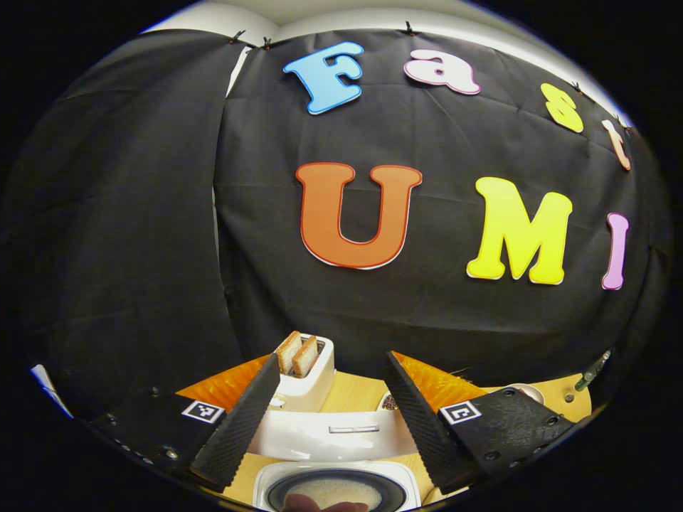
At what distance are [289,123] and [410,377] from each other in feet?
2.255

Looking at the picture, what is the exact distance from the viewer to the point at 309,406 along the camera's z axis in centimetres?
34.7

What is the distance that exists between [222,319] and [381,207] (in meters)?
0.612

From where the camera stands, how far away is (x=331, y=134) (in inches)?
20.30

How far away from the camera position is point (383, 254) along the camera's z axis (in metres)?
0.541

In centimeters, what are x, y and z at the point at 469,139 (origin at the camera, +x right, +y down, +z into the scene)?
(31.8, -33.2, 42.6)

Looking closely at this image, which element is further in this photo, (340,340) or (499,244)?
(340,340)

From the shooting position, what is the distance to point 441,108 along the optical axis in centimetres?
42.3

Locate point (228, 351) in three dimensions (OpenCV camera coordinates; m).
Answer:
(-0.394, 0.377, 0.656)

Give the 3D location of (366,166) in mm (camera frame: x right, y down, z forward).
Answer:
(60, -250, 513)

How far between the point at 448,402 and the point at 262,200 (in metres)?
0.625

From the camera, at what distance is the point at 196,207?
1.706ft

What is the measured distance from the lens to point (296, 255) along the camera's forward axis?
1.949 ft

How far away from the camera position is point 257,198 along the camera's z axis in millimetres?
581

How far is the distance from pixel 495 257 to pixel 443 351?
0.322 m

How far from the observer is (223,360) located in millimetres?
639

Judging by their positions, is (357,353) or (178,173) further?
(357,353)

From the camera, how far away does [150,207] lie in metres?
0.405

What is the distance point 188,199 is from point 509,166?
839mm

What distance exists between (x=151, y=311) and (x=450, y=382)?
0.670 meters

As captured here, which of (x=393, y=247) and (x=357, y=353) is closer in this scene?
(x=393, y=247)
